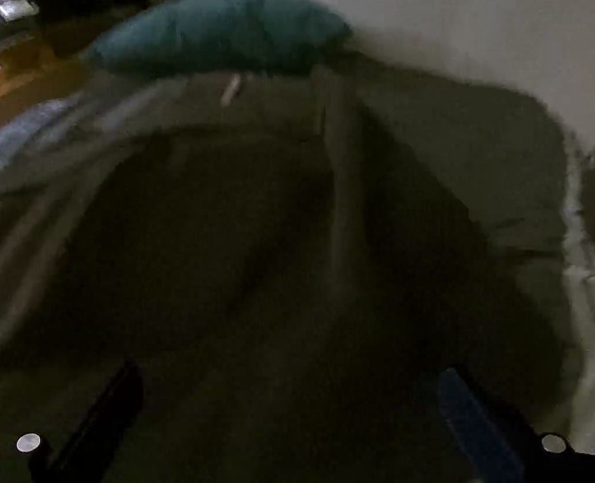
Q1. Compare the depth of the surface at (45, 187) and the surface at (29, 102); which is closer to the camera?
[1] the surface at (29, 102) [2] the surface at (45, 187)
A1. [2]

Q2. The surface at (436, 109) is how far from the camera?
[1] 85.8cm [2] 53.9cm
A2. [2]

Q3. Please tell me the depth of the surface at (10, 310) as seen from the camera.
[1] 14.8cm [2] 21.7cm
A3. [1]

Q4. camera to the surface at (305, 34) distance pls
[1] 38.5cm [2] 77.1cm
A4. [1]

